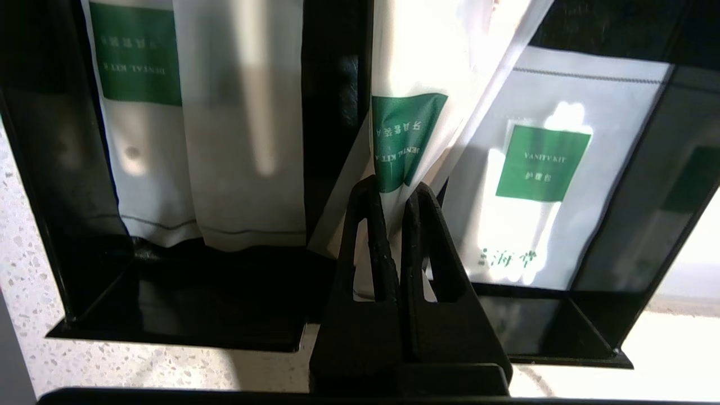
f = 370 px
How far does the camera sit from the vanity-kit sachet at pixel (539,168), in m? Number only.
0.137
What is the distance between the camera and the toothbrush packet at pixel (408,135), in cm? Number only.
11.9
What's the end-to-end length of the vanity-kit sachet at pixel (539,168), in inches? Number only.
3.7
